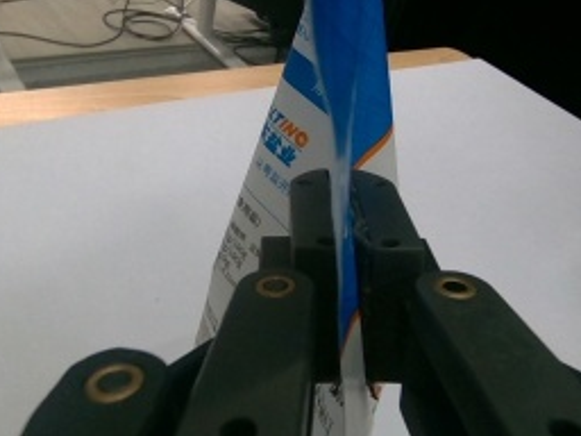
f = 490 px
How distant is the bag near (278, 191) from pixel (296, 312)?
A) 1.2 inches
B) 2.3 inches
B)
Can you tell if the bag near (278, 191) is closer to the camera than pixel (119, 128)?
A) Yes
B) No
A)
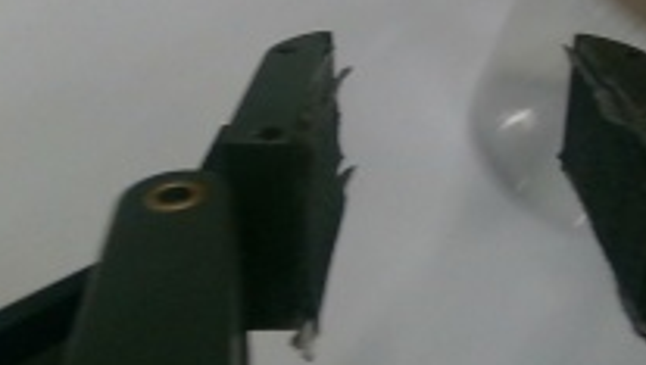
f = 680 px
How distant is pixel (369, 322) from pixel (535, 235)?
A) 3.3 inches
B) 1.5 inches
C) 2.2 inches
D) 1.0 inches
C)
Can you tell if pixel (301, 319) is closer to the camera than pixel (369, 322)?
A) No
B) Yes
B)
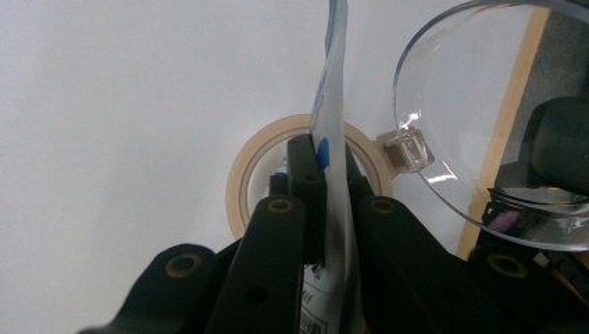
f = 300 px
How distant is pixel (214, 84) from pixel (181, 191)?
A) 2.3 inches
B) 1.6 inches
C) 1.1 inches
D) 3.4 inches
D)
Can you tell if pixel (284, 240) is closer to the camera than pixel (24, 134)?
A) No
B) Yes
B)
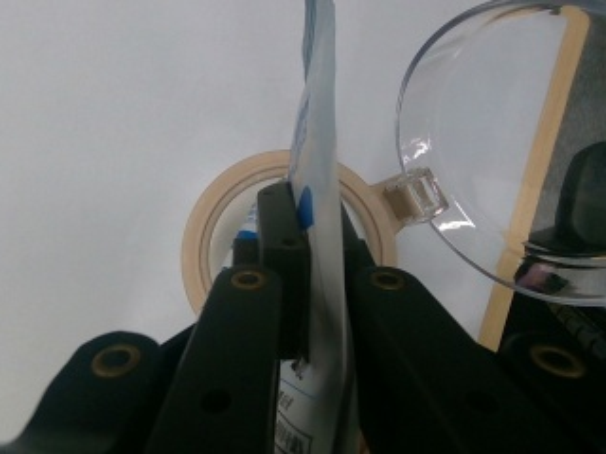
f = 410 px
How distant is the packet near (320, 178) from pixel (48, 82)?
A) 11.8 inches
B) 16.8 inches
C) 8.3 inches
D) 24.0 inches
C)
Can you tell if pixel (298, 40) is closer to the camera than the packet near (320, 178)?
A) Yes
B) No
B)
